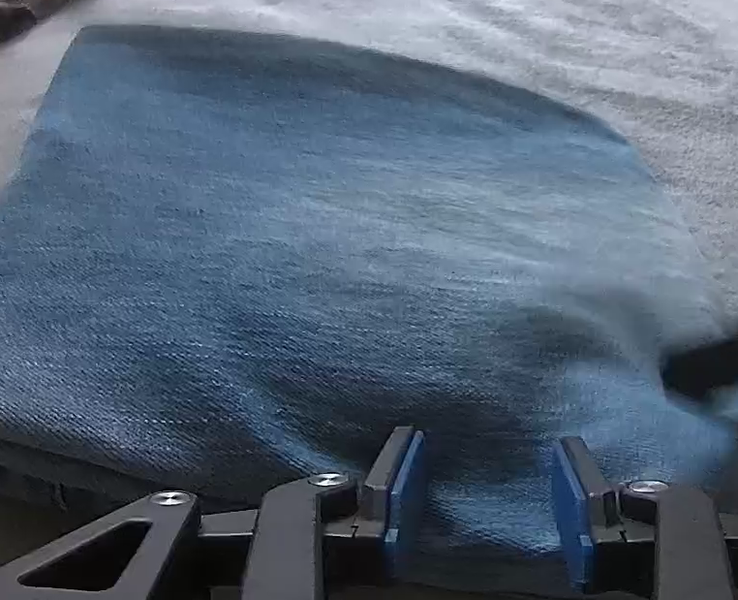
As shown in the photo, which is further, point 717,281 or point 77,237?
point 717,281

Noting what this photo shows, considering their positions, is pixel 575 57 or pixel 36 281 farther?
pixel 575 57

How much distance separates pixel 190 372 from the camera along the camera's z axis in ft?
0.513

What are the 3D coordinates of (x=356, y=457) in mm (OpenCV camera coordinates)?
(-3, 34, 157)

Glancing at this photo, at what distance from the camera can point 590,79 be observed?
386mm

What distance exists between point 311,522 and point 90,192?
13.0 centimetres

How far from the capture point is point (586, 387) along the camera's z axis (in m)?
0.178

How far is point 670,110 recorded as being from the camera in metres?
0.367

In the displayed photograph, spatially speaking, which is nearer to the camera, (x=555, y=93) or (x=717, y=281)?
(x=717, y=281)

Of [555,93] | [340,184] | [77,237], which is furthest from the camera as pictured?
[555,93]

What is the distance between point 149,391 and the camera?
0.152 metres

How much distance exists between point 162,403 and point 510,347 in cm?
8.7

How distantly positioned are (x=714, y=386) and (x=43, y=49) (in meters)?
0.377

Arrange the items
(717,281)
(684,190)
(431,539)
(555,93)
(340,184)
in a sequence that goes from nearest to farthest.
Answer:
1. (431,539)
2. (340,184)
3. (717,281)
4. (684,190)
5. (555,93)

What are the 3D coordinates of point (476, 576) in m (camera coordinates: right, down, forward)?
(0.022, 0.061, 0.151)

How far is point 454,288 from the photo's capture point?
0.628ft

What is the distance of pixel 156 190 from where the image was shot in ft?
0.633

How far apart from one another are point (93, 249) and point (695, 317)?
17.3 cm

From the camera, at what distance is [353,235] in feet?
0.655

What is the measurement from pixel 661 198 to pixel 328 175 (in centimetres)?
13.4

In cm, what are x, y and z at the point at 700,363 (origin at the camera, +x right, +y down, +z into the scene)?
(8.9, 1.8, 18.2)

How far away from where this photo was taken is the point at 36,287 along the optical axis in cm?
16.3
